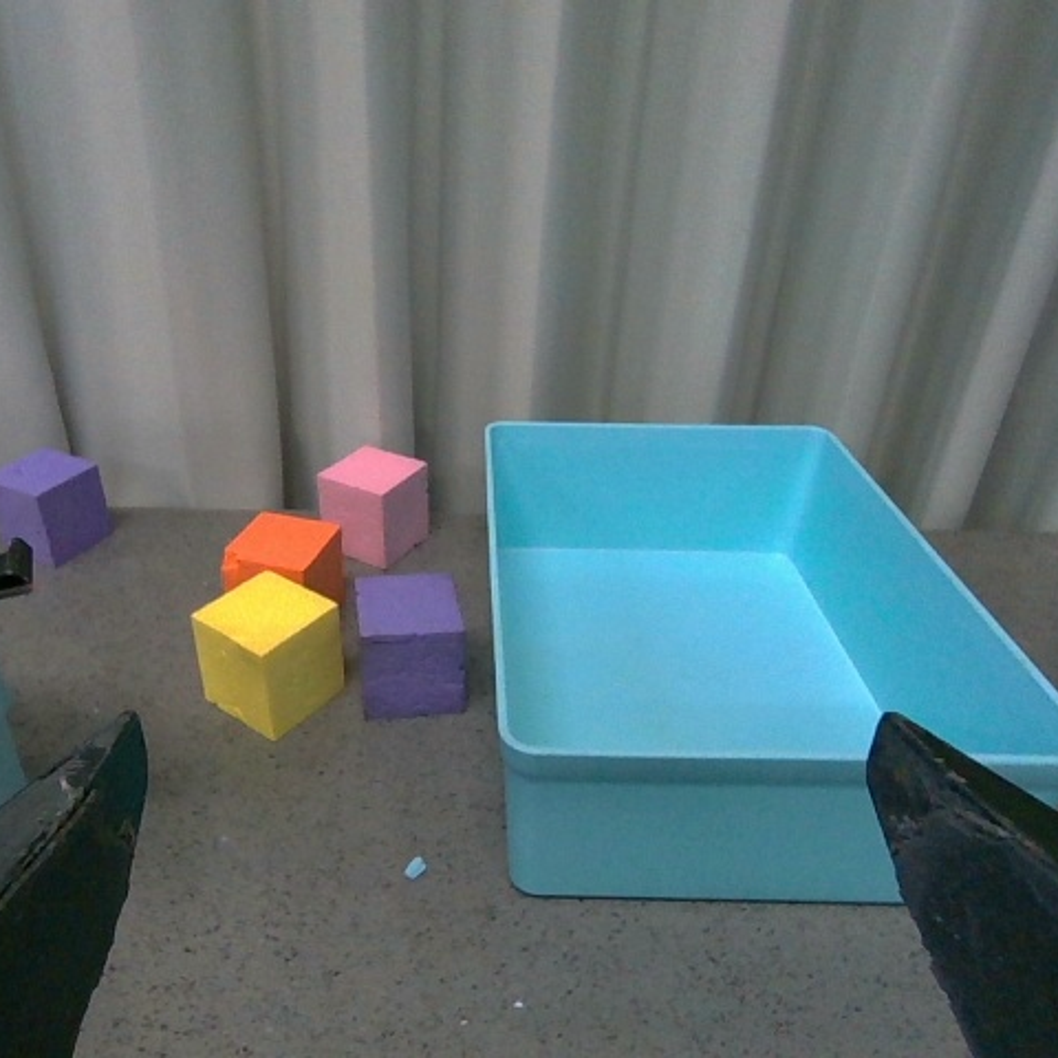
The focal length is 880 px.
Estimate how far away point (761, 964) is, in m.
0.371
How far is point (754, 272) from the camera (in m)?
0.643
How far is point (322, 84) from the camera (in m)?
0.580
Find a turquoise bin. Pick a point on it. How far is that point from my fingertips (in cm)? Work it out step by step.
Where the fingertips would meet: pixel (487, 736), depth ≈ 10.0 cm
Turquoise bin: pixel (717, 600), depth ≈ 60.5 cm
Ahead = object depth - fingertip depth = 60.5 - 10.0 = 50.5 cm
Right of the fingertips ≈ 19.9 cm
Down from the fingertips ≈ 2.0 cm
Total distance = √(ahead² + right² + down²) = √(50.5² + 19.9² + 2.0²) = 54.3 cm
